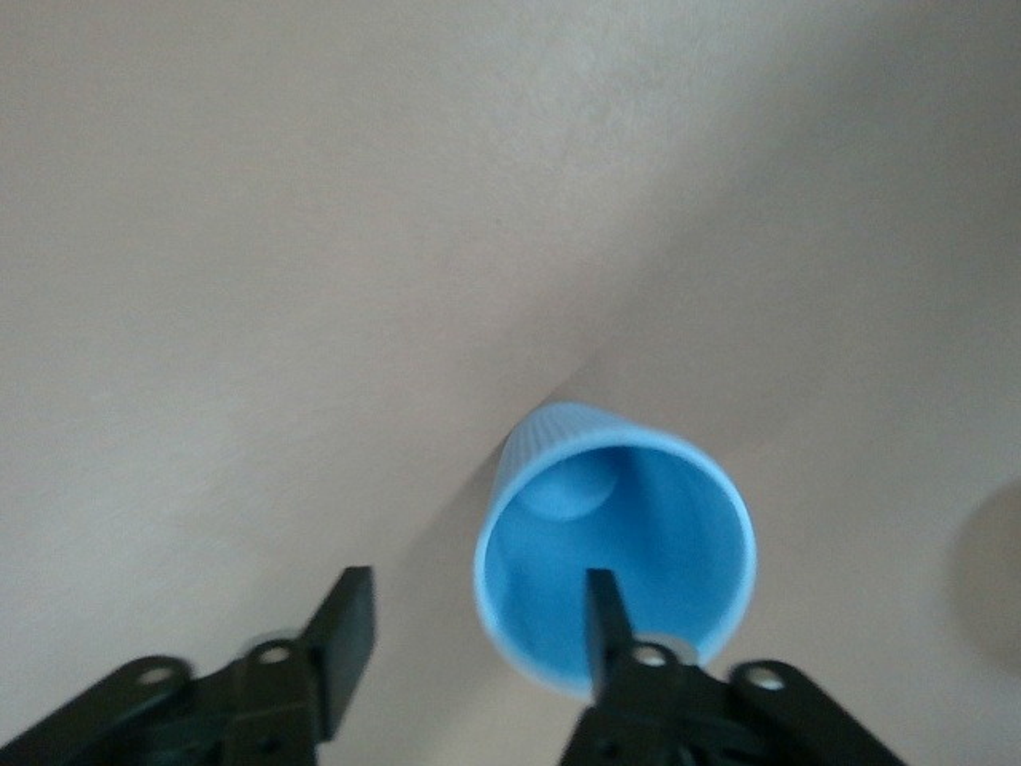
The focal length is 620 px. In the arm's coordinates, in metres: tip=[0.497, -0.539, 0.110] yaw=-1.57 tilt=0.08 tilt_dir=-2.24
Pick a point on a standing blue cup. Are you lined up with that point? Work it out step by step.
Standing blue cup: pixel (614, 544)
Going straight down, the gripper lands at: (476, 587)
Gap right in the picture ~ 0.057 m
Gap up in the picture ~ -0.016 m (as if seen from straight overhead; perspective puts the point's pixel above the landing spot)
Picture right, in the arm's axes = (cos(yaw), sin(yaw)) = (cos(-1.57), sin(-1.57)) = (0.001, -1.000)
Picture up, in the arm's axes = (-sin(yaw), cos(yaw)) = (1.000, 0.001)
Move = gap right * picture right + gap up * picture up = 0.057 * (0.001, -1.000) + (-0.016) * (1.000, 0.001) = (-0.016, -0.057) m
New position = tip + move = (0.497, -0.539) + (-0.016, -0.057) = (0.481, -0.596) m
Distance to move = sqrt((-0.016)**2 + (-0.057)**2) = 0.059 m
Lined up (within 0.02 m)? 0.059 >= 0.02, so no
